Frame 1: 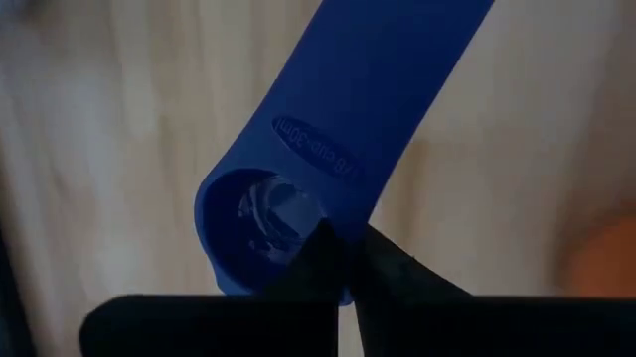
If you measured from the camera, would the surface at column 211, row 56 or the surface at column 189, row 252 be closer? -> surface at column 211, row 56
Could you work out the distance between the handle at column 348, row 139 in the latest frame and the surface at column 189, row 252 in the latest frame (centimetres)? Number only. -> 15.8
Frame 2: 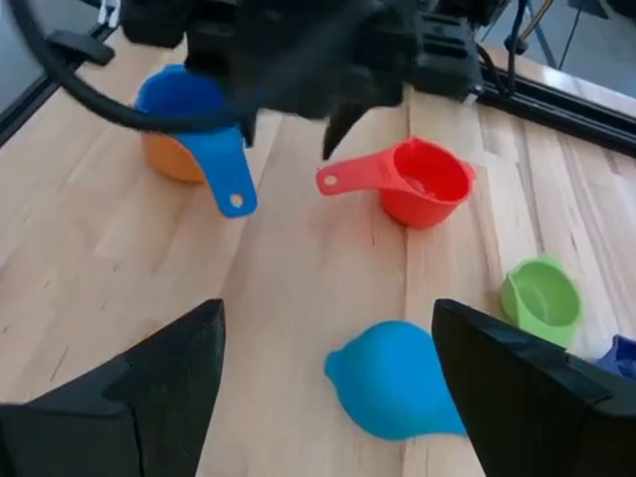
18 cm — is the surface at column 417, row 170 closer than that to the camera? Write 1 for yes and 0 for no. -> 0
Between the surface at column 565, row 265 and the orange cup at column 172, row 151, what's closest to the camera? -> orange cup at column 172, row 151
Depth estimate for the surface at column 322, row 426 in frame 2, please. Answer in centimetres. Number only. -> 26.8
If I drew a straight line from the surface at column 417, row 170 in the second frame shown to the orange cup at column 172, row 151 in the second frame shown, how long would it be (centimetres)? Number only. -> 22.7
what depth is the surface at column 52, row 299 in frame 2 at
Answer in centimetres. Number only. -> 26.2
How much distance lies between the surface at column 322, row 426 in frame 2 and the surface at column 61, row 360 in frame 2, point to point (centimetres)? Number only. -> 16.2
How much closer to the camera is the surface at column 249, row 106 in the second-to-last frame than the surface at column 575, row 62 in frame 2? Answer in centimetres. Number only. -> 283.2
